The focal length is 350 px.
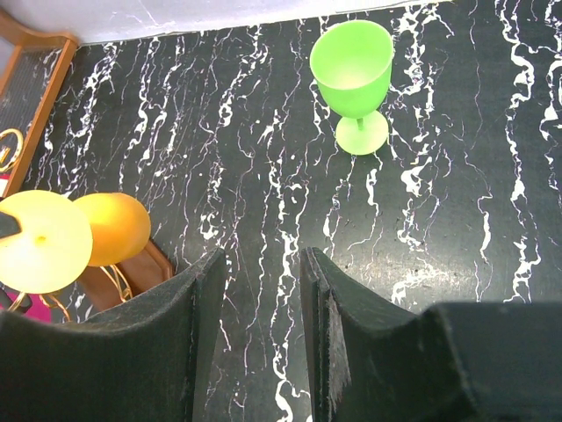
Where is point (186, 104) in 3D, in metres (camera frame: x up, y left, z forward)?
(0.194, 0.168, 0.609)

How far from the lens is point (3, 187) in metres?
0.659

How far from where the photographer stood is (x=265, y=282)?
0.484m

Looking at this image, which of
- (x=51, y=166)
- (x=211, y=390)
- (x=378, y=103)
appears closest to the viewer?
(x=378, y=103)

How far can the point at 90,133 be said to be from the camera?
0.660 m

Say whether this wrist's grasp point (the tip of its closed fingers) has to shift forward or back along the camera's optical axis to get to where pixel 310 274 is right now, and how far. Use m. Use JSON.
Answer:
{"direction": "back", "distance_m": 0.039}

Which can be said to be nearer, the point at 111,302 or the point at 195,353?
the point at 195,353

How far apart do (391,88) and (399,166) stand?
0.407 feet

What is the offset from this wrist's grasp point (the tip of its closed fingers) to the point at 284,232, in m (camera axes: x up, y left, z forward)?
(-0.009, -0.012, 0.347)

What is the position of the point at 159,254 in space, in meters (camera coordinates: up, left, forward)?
(-0.062, 0.189, 0.533)

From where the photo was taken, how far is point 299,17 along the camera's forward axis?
58.7 cm

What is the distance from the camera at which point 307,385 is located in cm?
43.5

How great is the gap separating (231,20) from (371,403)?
27.22 inches

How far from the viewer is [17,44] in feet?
2.535

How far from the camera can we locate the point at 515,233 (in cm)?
41.1

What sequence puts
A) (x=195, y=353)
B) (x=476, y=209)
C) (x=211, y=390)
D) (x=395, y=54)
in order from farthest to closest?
(x=395, y=54) → (x=211, y=390) → (x=476, y=209) → (x=195, y=353)

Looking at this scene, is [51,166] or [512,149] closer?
[512,149]

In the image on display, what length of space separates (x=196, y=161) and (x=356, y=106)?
300 mm

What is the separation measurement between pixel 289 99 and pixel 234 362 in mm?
400

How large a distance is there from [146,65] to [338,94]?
477mm

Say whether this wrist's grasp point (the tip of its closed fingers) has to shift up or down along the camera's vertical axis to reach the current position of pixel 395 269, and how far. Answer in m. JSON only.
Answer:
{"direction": "down", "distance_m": 0.054}

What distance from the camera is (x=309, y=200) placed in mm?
497

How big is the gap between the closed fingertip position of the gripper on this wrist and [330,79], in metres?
0.289

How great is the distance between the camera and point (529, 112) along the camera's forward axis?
0.441 metres

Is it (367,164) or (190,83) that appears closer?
(367,164)

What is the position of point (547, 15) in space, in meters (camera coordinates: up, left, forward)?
(0.270, -0.362, 0.467)

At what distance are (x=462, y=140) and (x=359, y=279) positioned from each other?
0.754 feet
